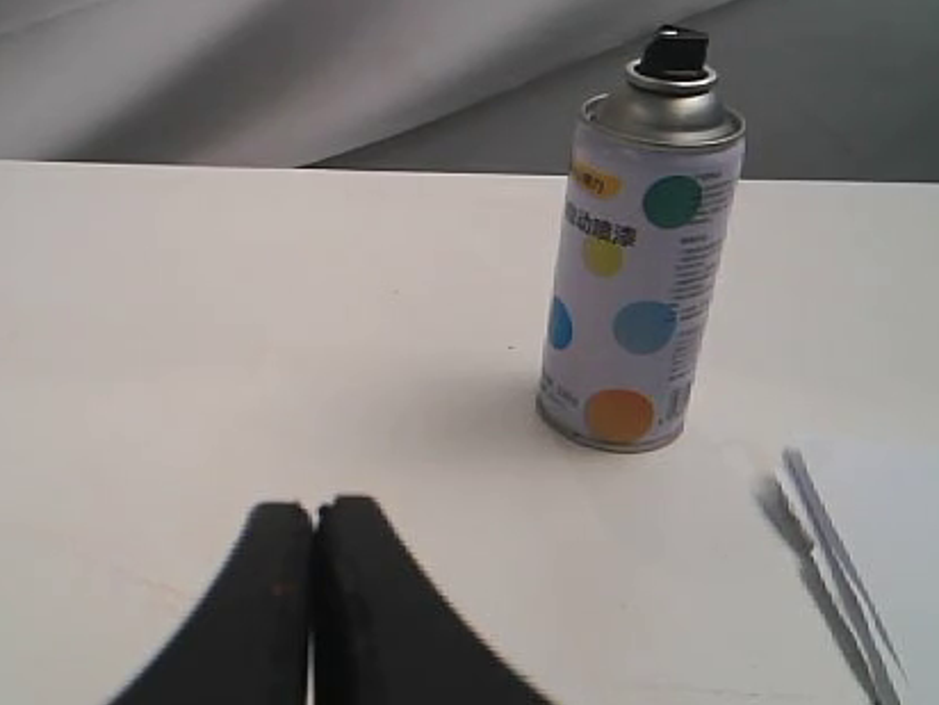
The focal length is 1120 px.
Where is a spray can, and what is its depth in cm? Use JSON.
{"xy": [659, 142], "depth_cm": 39.0}
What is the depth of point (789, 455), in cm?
43.7
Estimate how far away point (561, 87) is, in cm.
91.8
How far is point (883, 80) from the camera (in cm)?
90.9
